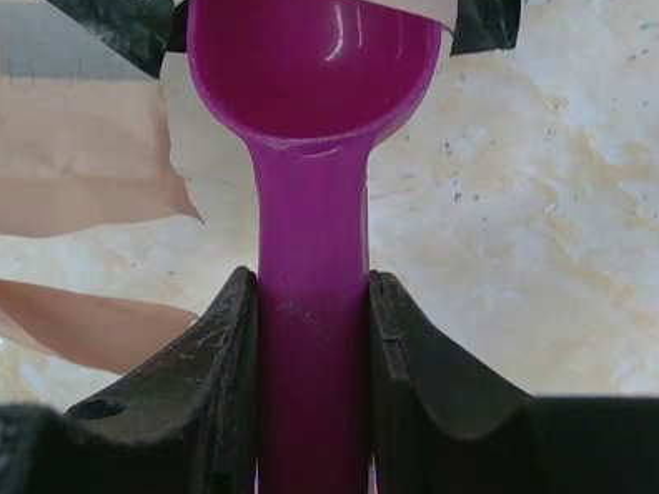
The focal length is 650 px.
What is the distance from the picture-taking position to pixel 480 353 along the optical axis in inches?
11.18

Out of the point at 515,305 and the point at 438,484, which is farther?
the point at 515,305

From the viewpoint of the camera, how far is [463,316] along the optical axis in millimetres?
275

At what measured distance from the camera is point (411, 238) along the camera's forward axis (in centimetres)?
25.8

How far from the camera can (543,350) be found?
0.287 metres

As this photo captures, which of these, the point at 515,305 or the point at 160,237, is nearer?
the point at 160,237

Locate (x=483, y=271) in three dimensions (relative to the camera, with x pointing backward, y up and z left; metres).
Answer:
(-0.268, -0.010, -0.063)

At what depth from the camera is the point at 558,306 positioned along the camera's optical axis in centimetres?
27.8

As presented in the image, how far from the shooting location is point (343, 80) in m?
0.150

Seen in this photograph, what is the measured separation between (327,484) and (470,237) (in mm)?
154

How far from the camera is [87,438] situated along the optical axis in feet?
0.134

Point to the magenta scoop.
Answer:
(310, 67)

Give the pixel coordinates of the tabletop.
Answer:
(643, 125)

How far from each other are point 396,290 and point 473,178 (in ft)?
0.431

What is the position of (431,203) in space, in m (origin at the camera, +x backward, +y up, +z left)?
(-0.252, 0.017, -0.040)

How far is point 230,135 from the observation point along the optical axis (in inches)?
9.17

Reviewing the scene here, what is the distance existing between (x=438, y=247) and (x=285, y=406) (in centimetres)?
14.8

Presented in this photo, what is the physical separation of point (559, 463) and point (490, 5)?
0.447 ft
